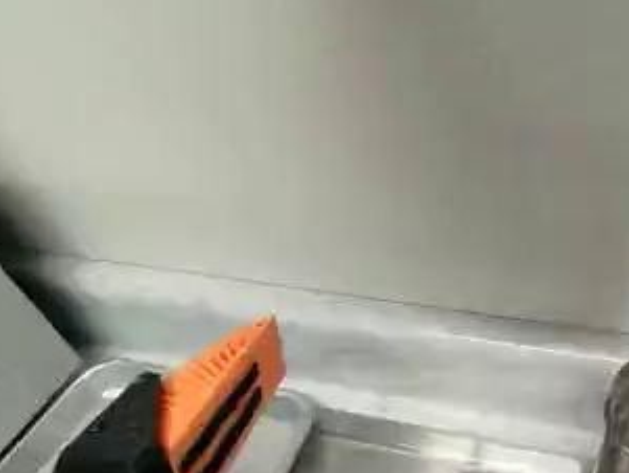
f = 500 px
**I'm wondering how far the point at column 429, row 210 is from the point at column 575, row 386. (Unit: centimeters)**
That's roughly 18.1 centimeters.

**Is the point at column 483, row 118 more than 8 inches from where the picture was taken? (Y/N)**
Y

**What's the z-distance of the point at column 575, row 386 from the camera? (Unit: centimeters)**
Close to 35.3 centimeters.

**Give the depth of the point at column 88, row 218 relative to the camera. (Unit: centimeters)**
51.4 centimeters.

